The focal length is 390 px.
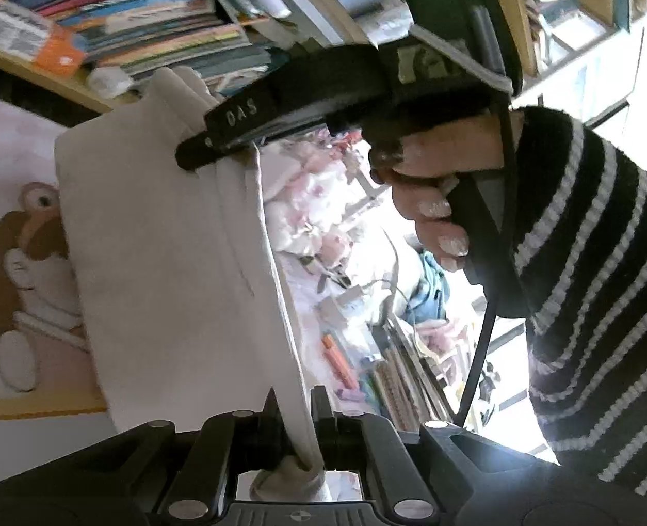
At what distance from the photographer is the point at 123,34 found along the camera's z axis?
0.40 meters

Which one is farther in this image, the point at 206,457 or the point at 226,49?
the point at 226,49

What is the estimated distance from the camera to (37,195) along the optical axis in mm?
281

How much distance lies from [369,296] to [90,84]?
548mm

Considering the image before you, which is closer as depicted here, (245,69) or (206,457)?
(206,457)

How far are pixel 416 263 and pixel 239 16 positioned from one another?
1.30 meters

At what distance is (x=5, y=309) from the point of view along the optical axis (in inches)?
7.95

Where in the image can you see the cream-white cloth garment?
(167, 267)

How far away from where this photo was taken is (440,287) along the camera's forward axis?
1.91 metres

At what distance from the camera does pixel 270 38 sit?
0.55 meters

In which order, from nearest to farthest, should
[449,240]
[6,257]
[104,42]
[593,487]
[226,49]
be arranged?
1. [593,487]
2. [449,240]
3. [6,257]
4. [104,42]
5. [226,49]

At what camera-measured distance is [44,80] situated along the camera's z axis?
1.055ft

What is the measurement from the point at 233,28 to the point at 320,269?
0.45m

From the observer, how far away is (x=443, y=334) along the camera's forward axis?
62.41 inches

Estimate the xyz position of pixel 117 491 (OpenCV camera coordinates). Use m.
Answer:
(-0.038, 0.041, 0.054)

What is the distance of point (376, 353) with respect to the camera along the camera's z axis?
733mm

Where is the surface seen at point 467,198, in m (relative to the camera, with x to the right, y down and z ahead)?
(0.069, -0.032, 0.174)

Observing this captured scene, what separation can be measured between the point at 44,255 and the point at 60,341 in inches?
3.16
